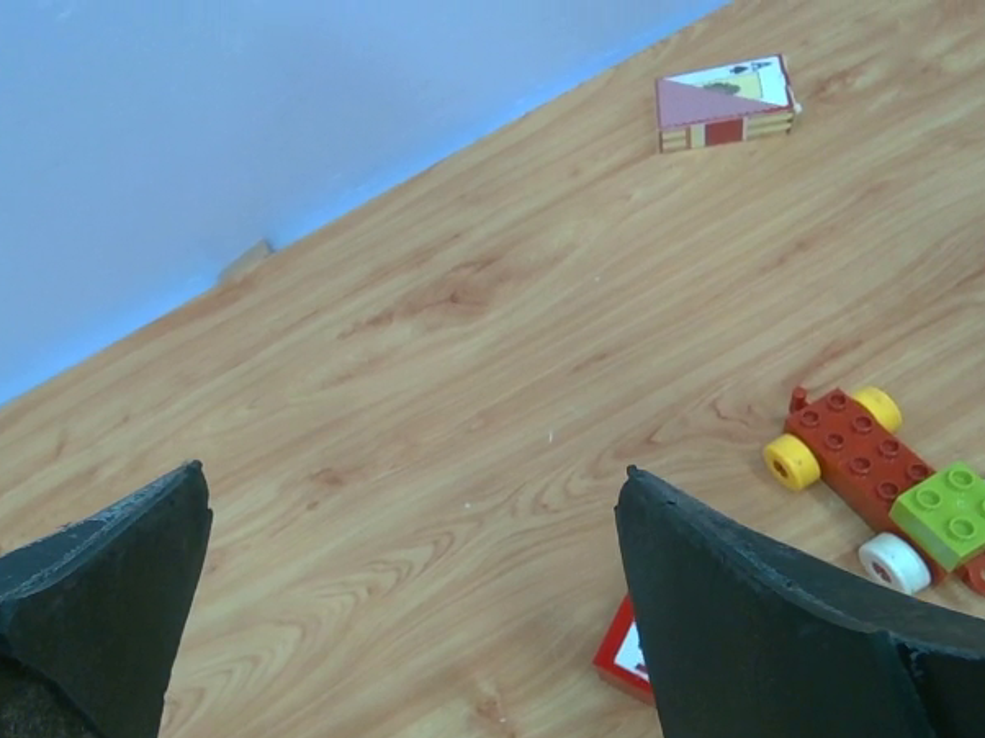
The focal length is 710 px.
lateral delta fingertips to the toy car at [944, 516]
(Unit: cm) Right: 21.8 cm.
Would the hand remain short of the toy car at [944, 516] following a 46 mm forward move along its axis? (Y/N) Y.
